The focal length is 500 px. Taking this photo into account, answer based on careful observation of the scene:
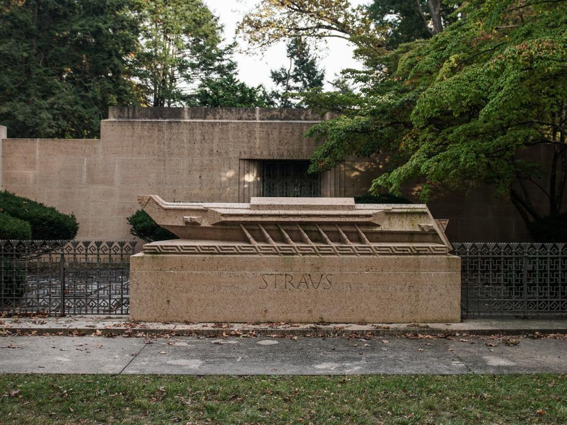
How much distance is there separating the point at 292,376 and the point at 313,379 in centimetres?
26

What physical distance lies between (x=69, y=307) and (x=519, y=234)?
14734mm

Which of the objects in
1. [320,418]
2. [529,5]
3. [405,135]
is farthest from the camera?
[405,135]

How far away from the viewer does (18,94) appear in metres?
25.2

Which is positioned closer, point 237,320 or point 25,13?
point 237,320

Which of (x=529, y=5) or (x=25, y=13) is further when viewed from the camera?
(x=25, y=13)

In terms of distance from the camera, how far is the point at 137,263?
8062 millimetres

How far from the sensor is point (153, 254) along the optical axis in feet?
26.7

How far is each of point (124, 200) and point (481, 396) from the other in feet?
48.2

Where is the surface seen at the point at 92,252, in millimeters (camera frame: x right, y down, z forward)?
(-3400, 709, 8891)

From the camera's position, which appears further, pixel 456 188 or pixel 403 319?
pixel 456 188

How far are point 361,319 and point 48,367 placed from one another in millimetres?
4646

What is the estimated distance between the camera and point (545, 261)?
8.77m

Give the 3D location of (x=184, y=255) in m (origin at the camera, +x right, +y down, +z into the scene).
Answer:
(-1.61, 0.69, 8.11)

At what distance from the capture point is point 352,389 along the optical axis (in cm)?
522

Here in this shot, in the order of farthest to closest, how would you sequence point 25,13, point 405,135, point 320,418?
1. point 25,13
2. point 405,135
3. point 320,418

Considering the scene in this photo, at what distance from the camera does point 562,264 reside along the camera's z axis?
882 centimetres

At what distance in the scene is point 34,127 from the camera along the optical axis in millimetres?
24438

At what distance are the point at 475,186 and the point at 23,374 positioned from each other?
1375cm

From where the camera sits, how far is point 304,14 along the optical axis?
23438mm

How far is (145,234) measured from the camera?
1608 cm

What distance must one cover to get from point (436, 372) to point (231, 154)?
1255 centimetres

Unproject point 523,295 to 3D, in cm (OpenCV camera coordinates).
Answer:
(417, 144, 867)
